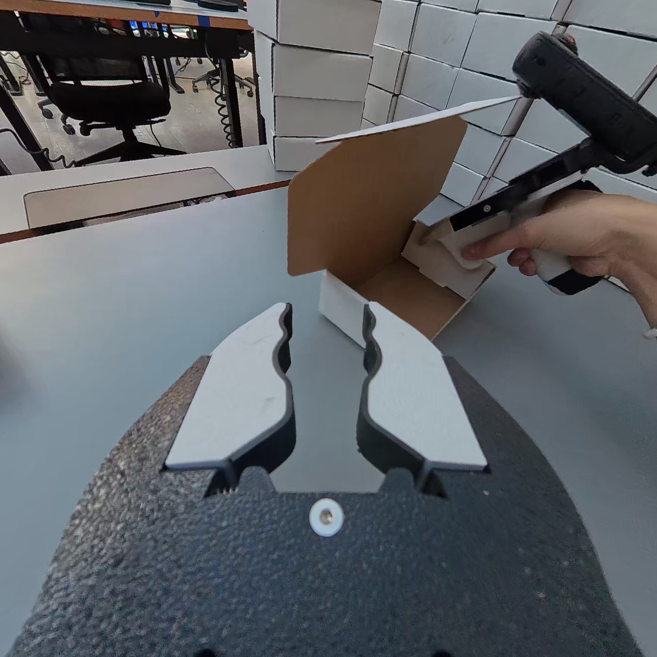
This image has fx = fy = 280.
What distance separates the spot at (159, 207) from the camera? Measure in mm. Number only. 390
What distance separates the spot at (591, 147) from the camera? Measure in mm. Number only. 196
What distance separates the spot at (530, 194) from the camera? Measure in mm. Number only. 218
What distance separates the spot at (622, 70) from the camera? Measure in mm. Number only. 298
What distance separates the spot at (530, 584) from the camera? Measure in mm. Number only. 41
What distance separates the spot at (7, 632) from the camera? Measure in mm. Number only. 135
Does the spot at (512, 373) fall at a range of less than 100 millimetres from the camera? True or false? False
